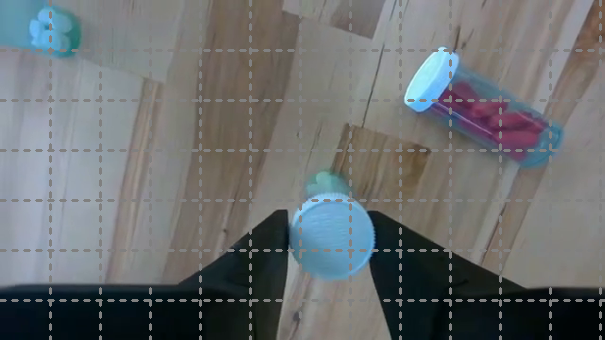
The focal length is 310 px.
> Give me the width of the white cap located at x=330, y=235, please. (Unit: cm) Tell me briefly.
Around 2.5 cm across.
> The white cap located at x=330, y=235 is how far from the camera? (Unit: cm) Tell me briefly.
About 8.9 cm.
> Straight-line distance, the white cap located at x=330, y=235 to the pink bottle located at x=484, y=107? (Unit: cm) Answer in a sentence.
The distance is about 9.8 cm.
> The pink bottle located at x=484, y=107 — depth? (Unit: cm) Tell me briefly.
Somewhere near 13.5 cm.
